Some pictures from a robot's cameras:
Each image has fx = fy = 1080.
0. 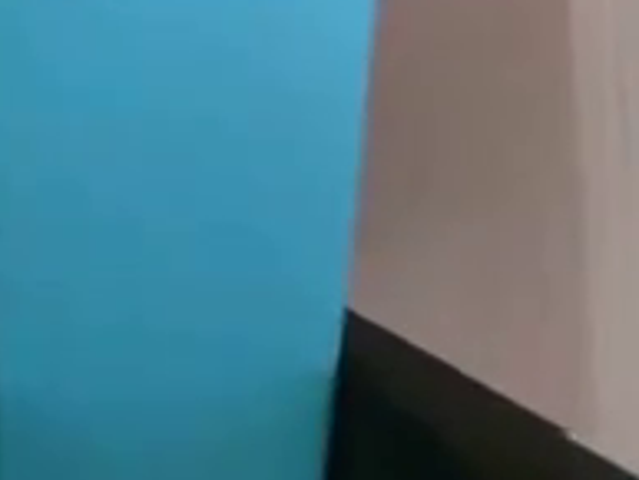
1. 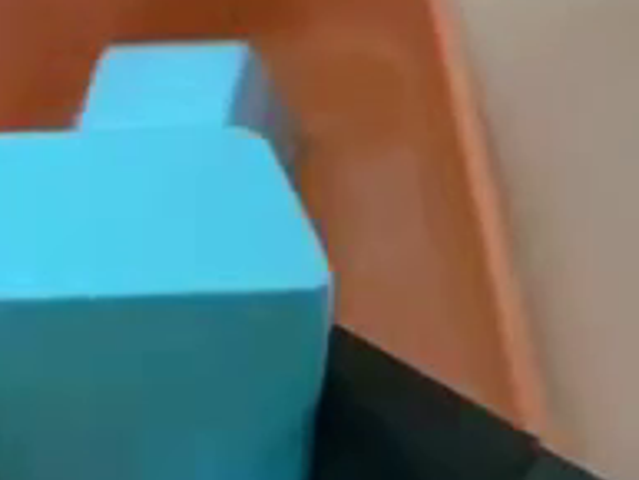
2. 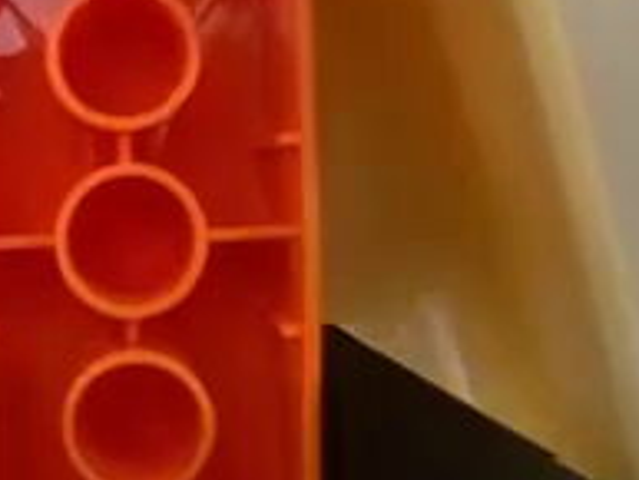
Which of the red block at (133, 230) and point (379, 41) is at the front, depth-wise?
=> red block at (133, 230)
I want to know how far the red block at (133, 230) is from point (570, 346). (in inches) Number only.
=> 2.2
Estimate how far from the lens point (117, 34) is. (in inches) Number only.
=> 3.5
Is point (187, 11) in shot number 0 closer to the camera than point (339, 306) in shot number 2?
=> yes
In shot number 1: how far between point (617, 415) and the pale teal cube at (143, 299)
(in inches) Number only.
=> 4.1
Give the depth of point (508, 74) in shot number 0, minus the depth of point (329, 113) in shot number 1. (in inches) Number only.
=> -2.9
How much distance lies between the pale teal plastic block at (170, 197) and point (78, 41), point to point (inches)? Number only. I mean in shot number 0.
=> 0.6
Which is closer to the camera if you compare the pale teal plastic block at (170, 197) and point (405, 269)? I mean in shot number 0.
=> pale teal plastic block at (170, 197)
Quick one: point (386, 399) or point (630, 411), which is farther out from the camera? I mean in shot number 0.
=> point (630, 411)
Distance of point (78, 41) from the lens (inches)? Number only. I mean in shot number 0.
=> 3.0
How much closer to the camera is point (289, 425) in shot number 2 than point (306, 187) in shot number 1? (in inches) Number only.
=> 3.8
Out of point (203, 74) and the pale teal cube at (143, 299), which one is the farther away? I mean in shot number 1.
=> point (203, 74)
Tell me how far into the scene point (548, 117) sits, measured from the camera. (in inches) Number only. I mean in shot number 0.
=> 4.9
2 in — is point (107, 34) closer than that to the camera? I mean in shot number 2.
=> no
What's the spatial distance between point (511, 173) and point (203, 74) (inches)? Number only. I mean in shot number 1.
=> 2.1
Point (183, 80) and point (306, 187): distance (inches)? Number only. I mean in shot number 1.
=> 1.2
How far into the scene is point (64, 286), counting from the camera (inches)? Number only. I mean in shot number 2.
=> 3.5
